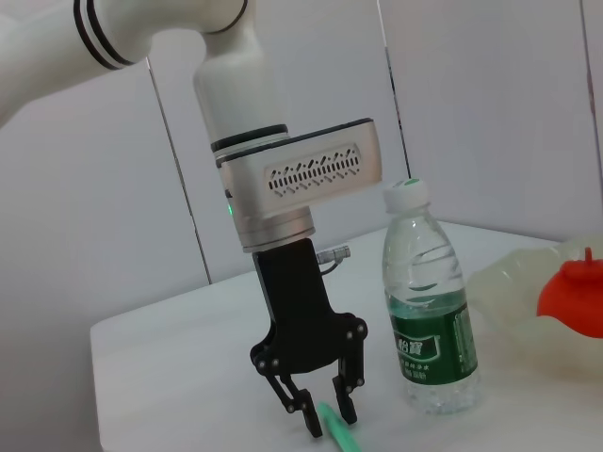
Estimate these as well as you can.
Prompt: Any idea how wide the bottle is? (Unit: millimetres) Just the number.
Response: 59

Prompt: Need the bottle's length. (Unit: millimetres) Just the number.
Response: 177

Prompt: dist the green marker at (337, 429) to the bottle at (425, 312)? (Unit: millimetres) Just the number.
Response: 109

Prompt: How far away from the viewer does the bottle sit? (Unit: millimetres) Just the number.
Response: 416

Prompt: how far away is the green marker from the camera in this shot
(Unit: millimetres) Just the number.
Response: 425

